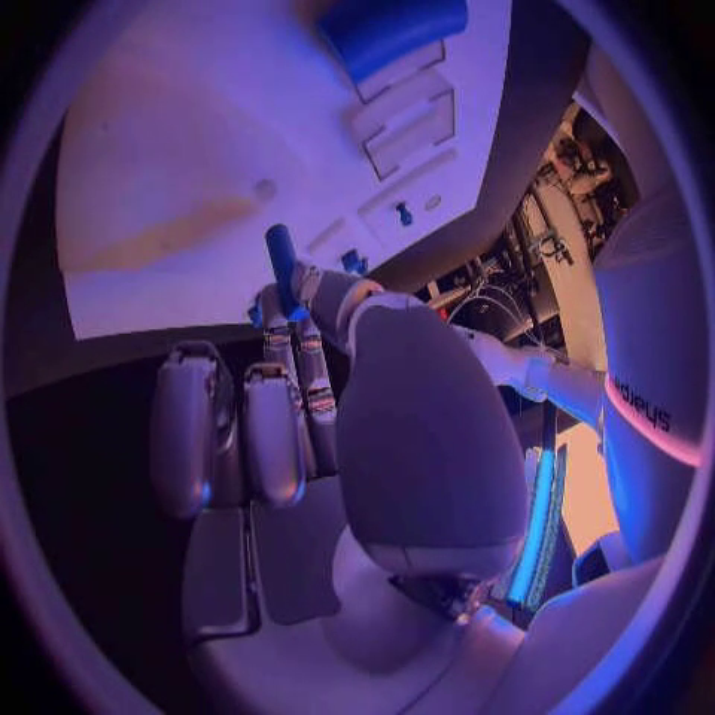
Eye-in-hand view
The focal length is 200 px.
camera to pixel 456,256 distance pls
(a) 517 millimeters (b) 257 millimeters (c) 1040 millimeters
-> a
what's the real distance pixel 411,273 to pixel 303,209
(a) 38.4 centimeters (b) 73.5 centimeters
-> a
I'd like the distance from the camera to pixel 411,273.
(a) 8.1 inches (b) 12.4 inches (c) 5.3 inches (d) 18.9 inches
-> d
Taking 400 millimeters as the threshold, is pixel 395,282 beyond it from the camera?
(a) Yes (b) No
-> a
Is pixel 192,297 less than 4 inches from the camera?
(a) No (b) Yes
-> a
